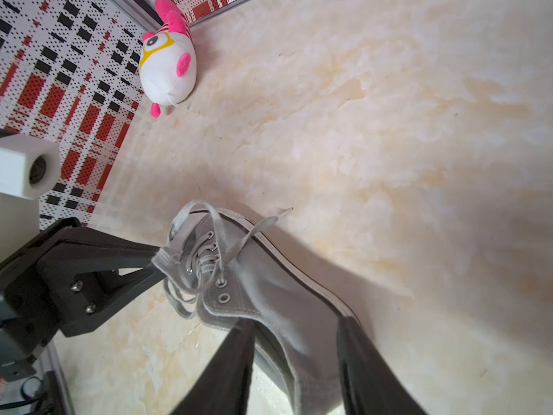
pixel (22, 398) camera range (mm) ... 434
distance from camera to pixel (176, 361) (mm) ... 285
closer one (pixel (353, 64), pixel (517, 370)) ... pixel (517, 370)
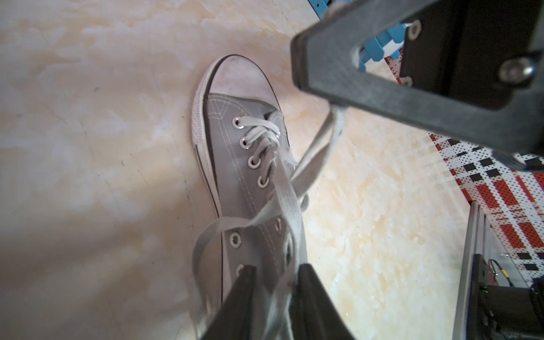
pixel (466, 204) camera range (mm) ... 497
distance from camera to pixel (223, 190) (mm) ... 127
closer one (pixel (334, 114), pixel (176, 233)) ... pixel (334, 114)
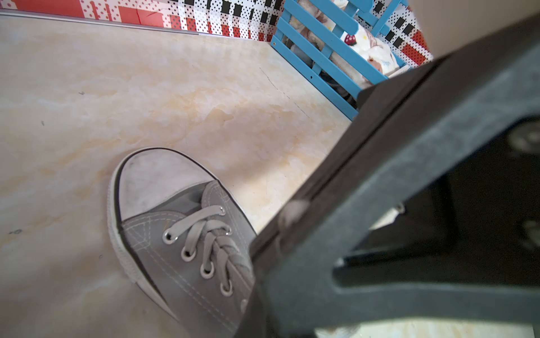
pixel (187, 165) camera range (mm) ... 163
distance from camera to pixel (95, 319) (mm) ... 119
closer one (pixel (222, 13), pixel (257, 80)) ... pixel (257, 80)
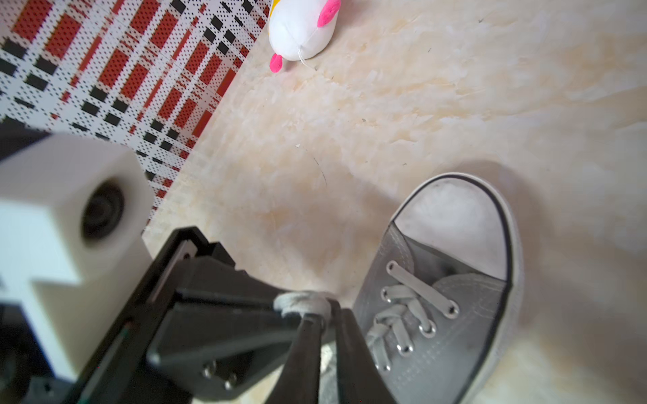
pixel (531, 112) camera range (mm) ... 170
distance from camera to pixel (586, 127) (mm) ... 149
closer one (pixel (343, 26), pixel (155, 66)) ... pixel (343, 26)
